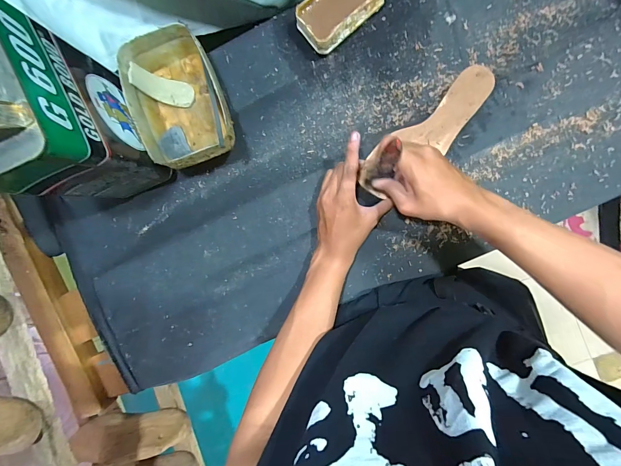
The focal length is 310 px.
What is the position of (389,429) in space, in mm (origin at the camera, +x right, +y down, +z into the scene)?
(56, 139, 219)

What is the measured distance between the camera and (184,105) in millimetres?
482

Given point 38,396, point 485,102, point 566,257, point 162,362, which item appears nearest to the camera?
point 566,257

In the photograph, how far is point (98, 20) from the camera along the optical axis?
543 mm

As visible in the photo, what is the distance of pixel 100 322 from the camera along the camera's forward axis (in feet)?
1.697

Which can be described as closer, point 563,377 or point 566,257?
point 563,377

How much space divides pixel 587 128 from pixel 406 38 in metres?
0.296

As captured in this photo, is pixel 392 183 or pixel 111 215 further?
pixel 111 215

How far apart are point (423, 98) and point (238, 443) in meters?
0.518

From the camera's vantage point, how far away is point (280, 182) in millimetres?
505

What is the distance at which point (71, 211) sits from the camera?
517 mm

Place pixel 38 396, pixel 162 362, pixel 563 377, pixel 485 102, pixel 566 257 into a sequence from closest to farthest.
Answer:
pixel 563 377, pixel 566 257, pixel 38 396, pixel 485 102, pixel 162 362

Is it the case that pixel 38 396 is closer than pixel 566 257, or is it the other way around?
pixel 566 257

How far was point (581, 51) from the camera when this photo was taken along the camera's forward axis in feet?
1.465

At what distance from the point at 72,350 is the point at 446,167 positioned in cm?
64.4

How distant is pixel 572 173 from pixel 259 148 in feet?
1.568

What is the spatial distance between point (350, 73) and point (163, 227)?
0.403 meters

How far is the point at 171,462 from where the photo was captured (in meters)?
0.517

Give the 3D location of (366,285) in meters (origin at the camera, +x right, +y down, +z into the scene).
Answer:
(0.089, 0.083, 0.486)

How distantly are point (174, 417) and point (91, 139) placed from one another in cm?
45.7

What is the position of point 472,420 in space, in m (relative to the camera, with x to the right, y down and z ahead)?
(0.100, 0.116, 0.192)

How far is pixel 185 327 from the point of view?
51.3cm

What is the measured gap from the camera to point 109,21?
558 mm
